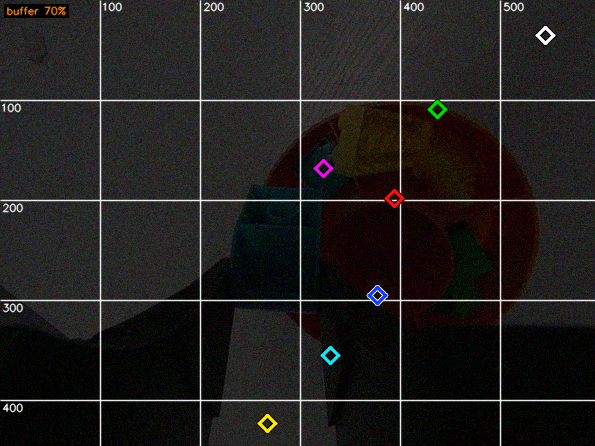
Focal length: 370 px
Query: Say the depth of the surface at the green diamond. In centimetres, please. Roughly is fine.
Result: 17 cm
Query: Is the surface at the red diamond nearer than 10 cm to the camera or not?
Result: No
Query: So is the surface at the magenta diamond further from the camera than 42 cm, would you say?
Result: No
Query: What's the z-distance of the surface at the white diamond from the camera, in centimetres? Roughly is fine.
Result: 23 cm
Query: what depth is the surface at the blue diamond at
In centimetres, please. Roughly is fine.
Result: 21 cm
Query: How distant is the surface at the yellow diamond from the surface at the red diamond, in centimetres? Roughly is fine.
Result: 31 cm
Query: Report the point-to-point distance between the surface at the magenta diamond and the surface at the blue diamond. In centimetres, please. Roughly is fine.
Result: 8 cm
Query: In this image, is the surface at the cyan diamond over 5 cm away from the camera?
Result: Yes
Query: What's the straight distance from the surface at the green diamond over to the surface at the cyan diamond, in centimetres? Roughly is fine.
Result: 13 cm
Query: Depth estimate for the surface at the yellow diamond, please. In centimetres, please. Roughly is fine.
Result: 38 cm
